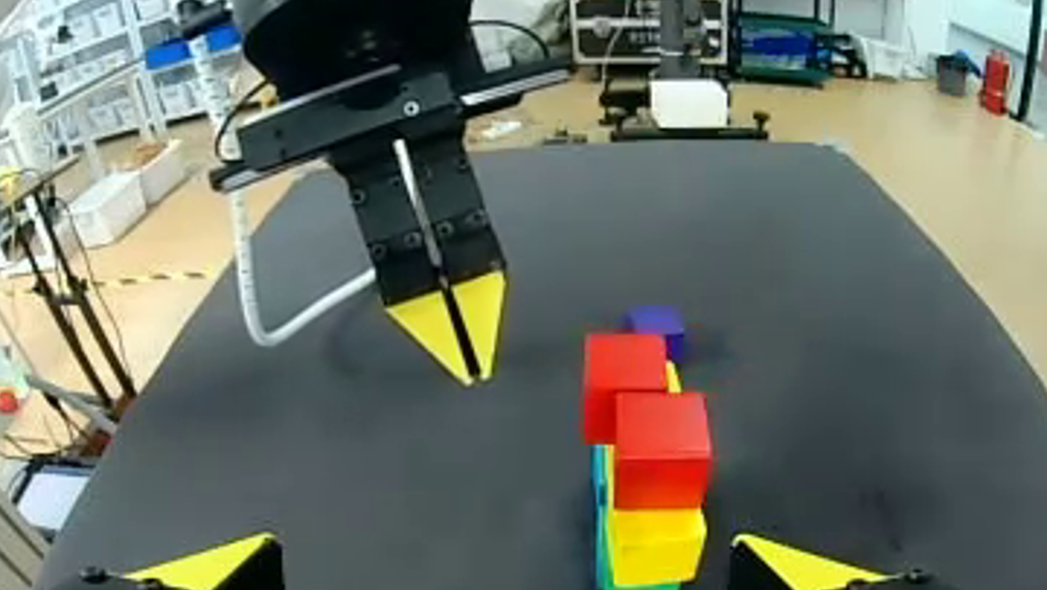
[request] Treating the picture as a map oriented with north at the top, which is further south: the purple cube at (667, 315) or the red cube at (661, 451)?
[reply] the red cube
[request] A robot ignoring depth compares the image sizes of the red cube at (661, 451) and the purple cube at (667, 315). Would it underestimate or overestimate the true size of the red cube at (661, 451) relative to the purple cube at (667, 315)?
[reply] overestimate
